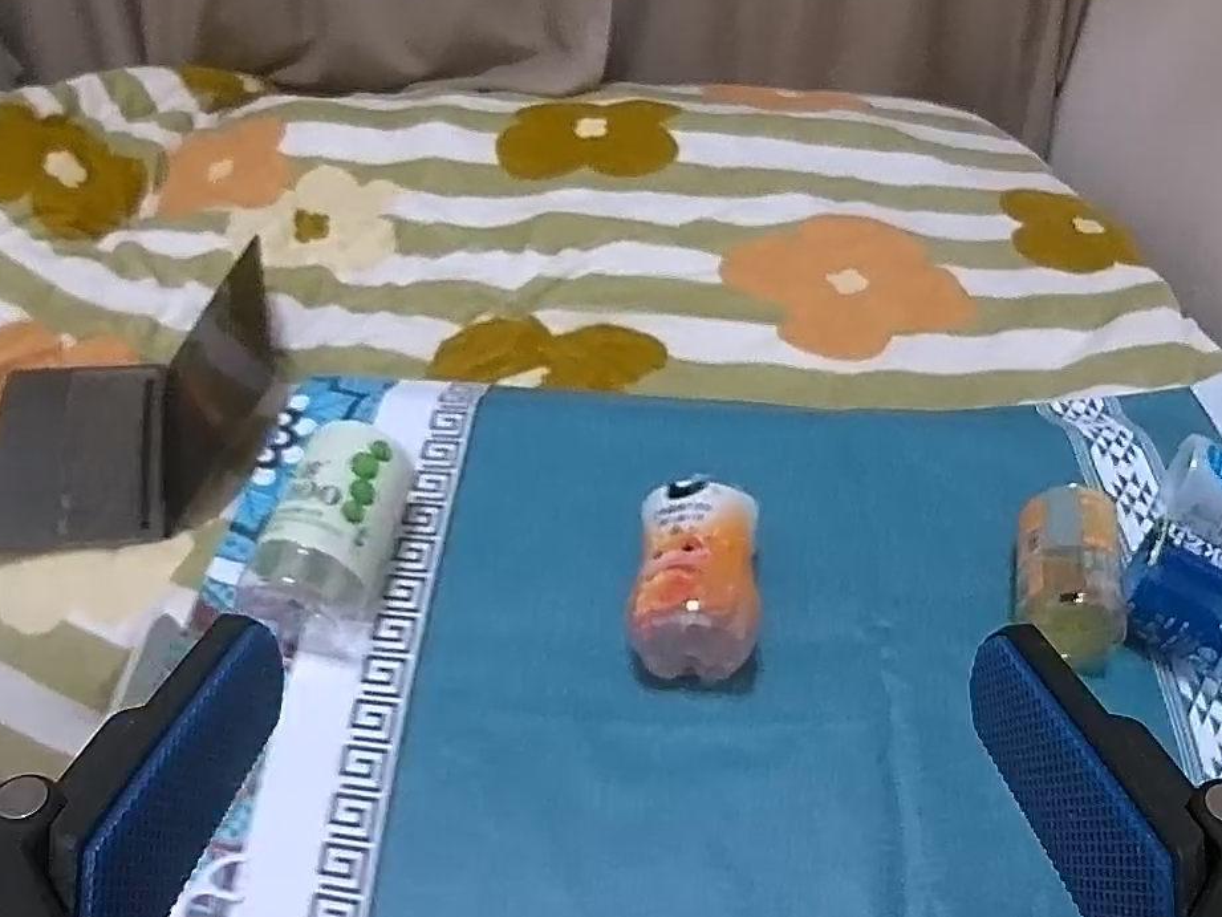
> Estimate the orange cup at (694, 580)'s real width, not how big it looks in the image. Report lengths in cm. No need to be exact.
roughly 6 cm
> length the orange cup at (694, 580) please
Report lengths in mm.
roughly 97 mm
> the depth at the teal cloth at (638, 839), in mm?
roughly 312 mm
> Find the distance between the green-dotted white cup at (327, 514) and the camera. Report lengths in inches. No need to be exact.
roughly 14 in
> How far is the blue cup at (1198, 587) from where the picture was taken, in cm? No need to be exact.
roughly 34 cm
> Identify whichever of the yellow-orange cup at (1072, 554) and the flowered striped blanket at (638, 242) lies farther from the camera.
the flowered striped blanket
